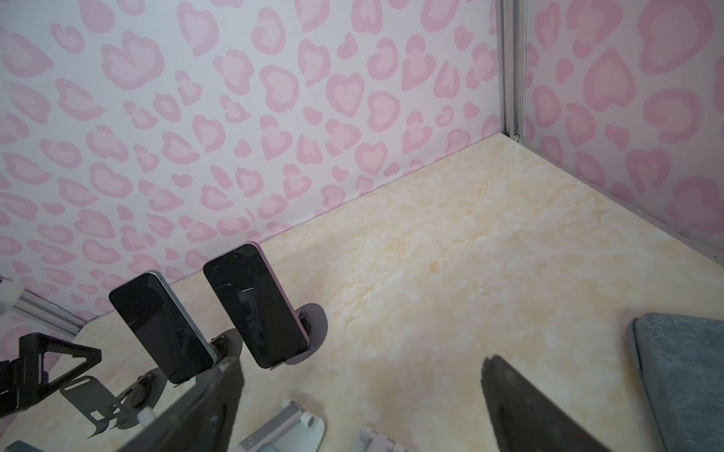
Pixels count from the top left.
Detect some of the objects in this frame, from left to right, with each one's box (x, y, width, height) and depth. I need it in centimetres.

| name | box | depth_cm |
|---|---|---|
| gray phone stand | [59, 368, 108, 69] | 34.1 |
| black smartphone | [109, 270, 108, 114] | 32.3 |
| gray phone stand | [195, 328, 48, 56] | 41.4 |
| black smartphone | [203, 242, 107, 126] | 29.5 |
| white phone stand | [229, 400, 96, 52] | 26.9 |
| gray phone stand | [284, 303, 44, 62] | 38.5 |

